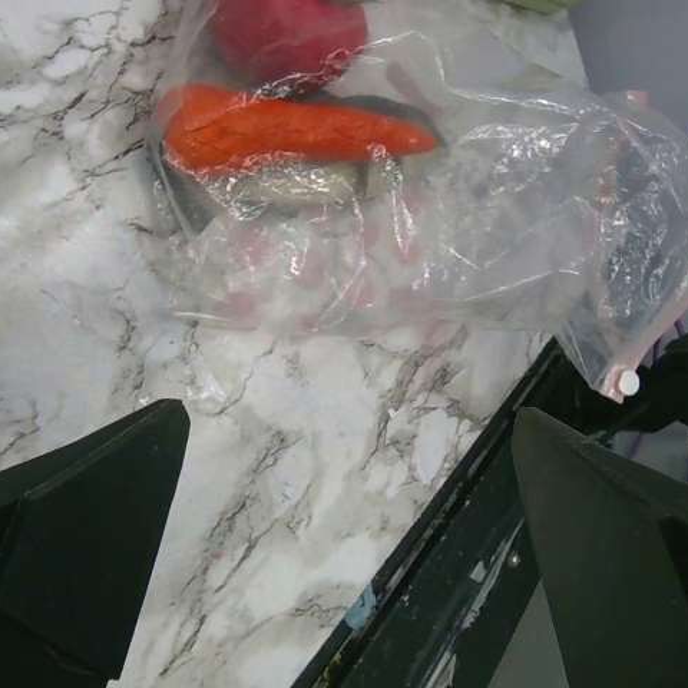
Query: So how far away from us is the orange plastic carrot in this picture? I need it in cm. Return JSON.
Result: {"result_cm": 24.8}
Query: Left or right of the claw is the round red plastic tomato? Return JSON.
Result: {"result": "left"}
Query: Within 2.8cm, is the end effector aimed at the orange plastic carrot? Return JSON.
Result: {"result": false}
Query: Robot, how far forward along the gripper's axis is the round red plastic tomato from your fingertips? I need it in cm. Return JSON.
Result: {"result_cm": 19.5}
